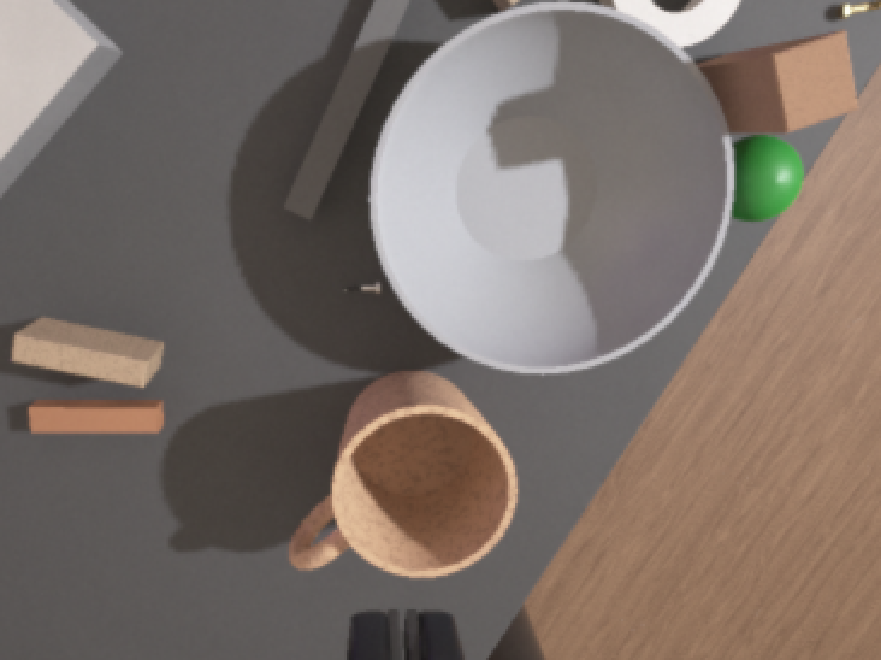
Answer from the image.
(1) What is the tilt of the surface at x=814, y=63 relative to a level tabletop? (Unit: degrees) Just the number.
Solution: 0
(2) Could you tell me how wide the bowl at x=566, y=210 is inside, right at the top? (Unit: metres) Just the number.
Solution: 0.148
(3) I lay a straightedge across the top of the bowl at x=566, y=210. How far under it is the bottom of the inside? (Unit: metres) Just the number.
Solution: 0.052
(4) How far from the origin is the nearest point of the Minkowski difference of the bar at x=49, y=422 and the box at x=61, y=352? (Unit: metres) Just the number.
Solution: 0.018
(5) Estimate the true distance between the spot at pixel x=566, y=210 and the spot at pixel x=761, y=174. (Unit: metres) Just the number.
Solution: 0.086
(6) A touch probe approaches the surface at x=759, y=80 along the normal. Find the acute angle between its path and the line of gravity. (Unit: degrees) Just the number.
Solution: 90
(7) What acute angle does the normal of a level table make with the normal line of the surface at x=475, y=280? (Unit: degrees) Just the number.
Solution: 42
